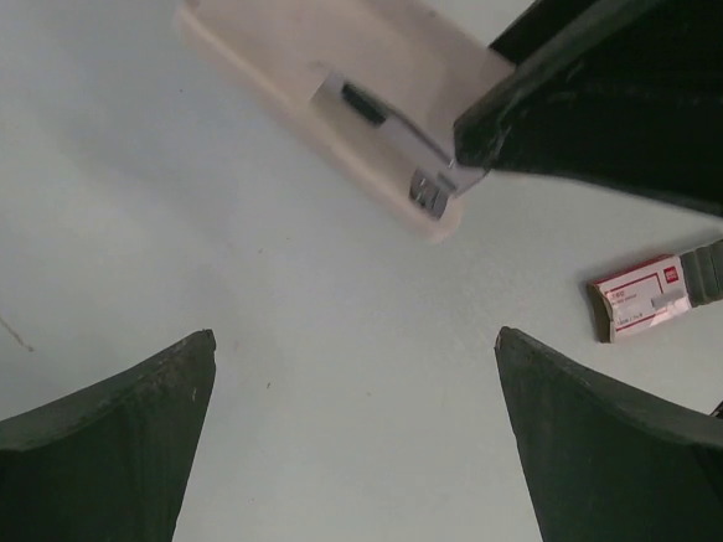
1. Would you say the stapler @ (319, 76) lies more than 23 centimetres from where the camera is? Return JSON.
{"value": false}
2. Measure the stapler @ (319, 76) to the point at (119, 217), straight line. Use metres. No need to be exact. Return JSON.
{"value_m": 0.15}
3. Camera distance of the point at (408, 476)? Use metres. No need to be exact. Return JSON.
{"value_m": 0.27}
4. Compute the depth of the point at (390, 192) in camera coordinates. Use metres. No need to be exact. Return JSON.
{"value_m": 0.15}
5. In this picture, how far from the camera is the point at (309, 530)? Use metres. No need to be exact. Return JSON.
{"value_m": 0.26}
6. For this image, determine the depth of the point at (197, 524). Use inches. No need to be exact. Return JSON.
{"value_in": 10}
